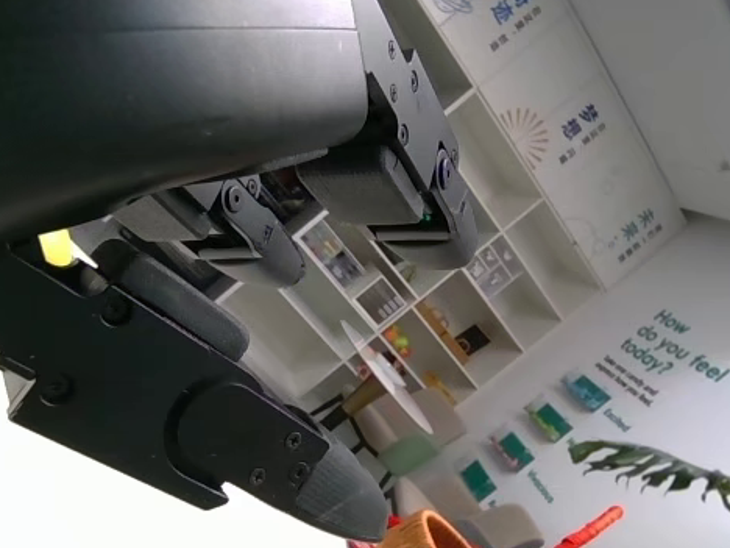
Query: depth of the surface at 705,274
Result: 3.67 metres.
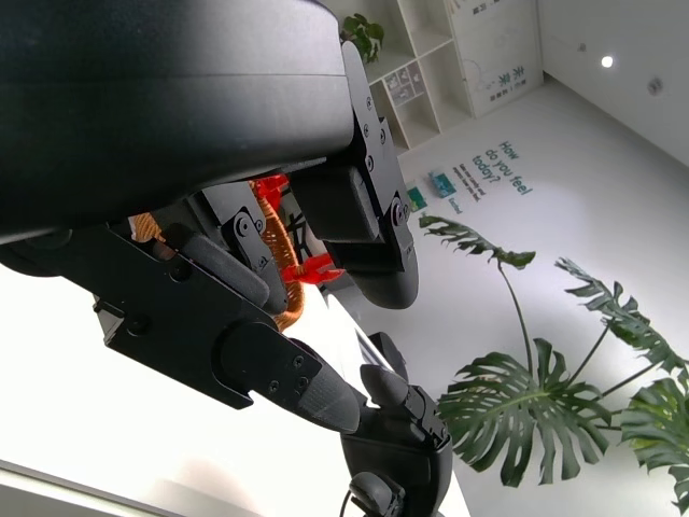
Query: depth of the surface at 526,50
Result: 3.76 metres.
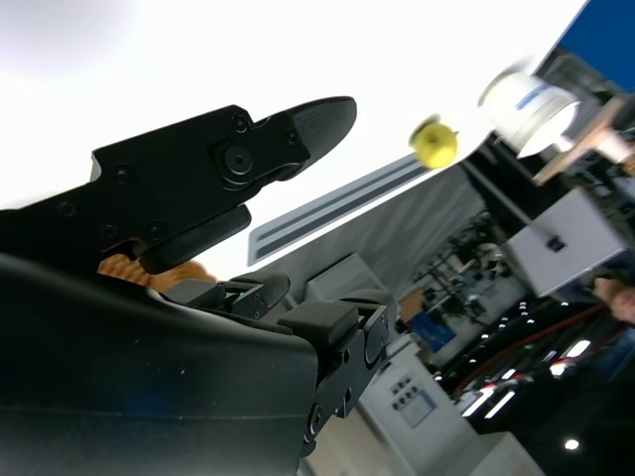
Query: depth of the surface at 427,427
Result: 3.08 metres.
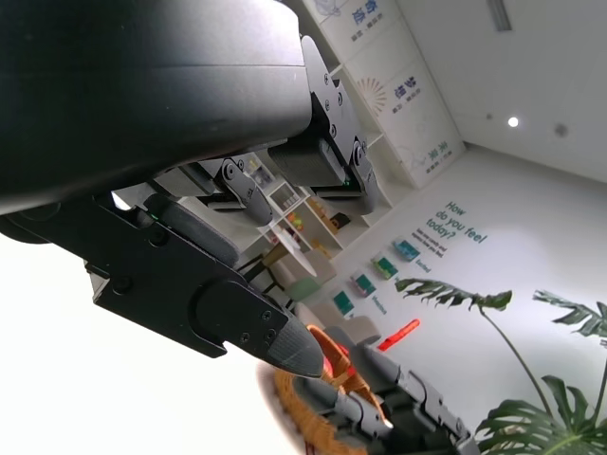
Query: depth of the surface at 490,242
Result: 3.27 metres.
